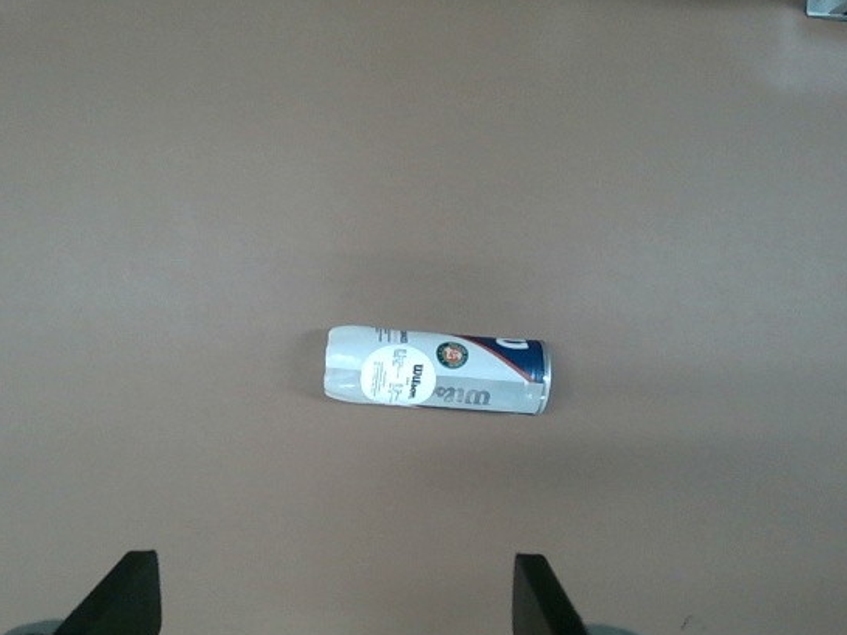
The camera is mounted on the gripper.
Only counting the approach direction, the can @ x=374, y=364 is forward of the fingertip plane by 40.1 cm.
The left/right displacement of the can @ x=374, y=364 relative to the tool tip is 1.0 cm right.
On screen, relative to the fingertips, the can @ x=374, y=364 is higher.
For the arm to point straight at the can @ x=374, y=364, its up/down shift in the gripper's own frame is 2.5 cm up.
